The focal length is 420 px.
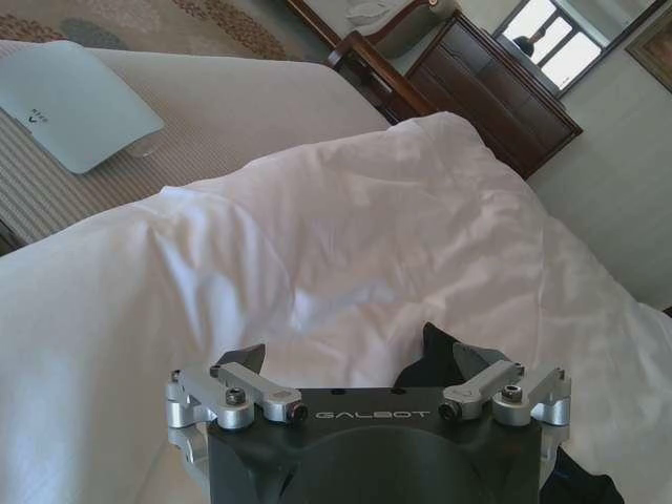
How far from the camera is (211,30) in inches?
89.20

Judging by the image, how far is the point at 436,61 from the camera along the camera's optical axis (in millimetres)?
2826

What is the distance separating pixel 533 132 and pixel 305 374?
2.895m

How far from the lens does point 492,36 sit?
9.787 ft

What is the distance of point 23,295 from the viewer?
9.05 inches

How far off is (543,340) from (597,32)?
3007 millimetres

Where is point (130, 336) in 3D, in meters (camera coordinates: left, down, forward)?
(0.128, 0.049, 0.255)

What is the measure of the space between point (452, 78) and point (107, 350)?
3.028m

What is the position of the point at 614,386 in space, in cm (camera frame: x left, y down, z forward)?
(-51.8, 24.2, 76.8)

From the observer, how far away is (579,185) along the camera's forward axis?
124.14 inches

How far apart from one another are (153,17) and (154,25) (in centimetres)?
8.1

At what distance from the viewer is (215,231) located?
34.0 cm

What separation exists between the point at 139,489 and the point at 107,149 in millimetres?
472

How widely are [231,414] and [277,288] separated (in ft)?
0.817

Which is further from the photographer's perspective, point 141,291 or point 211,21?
point 211,21

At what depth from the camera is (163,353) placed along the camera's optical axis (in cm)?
27.2

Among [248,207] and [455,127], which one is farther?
[455,127]

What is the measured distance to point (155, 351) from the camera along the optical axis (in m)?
0.266

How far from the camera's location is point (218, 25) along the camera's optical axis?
2374 mm

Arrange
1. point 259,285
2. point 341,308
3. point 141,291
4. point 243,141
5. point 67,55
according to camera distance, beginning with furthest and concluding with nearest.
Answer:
point 243,141 > point 67,55 > point 341,308 > point 259,285 > point 141,291

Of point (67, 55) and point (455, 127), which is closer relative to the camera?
point (67, 55)

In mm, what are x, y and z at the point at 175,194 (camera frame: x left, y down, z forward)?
(148, -58, 378)

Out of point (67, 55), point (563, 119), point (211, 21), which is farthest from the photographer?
point (563, 119)
